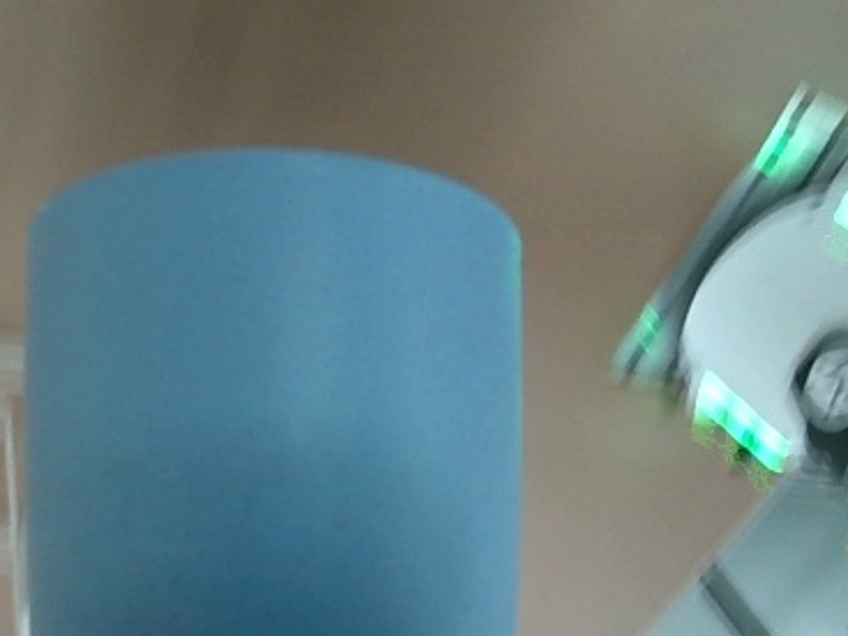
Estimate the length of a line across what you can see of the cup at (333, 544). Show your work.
Real span ≈ 6.3 cm
Opposite edges: (28, 544), (519, 544)
Span in pixels = 519 - 28 = 491 px
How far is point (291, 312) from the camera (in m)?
0.10
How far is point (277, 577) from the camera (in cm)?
9.9
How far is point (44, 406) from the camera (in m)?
0.11
